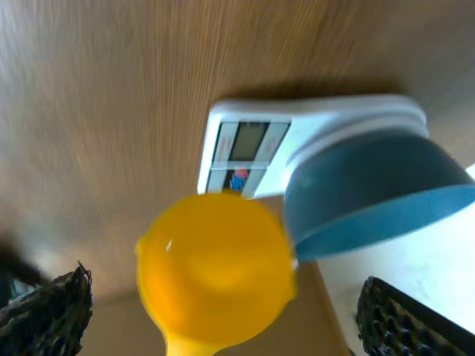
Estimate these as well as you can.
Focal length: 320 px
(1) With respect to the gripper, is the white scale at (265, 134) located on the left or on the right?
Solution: Horizontally, the white scale at (265, 134) is offset from the gripper to the right.
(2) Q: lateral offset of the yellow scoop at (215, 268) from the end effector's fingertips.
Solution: To line the gripper up with the yellow scoop at (215, 268), it needs to move 0.5 cm left.
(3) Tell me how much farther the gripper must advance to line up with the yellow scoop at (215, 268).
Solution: The along-axis distance from the fingertips to the yellow scoop at (215, 268) works out to 3.4 cm.
